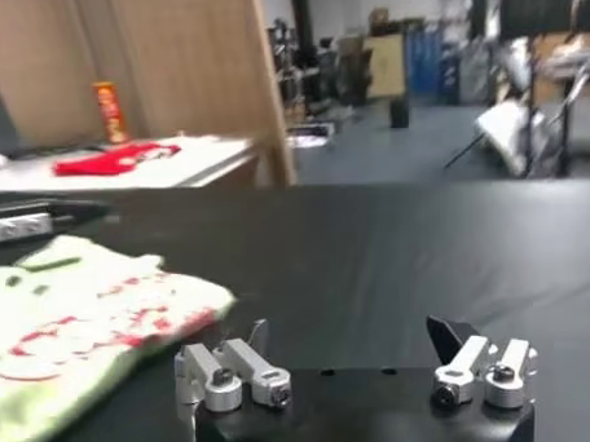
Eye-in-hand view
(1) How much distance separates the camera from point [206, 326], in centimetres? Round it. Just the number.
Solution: 37
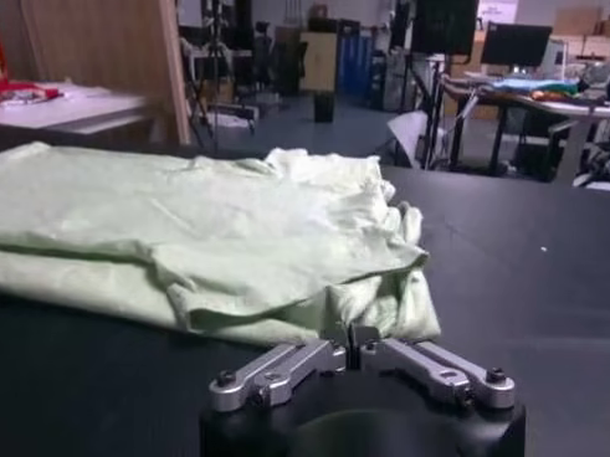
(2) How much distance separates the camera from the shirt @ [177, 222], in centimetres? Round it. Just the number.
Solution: 38
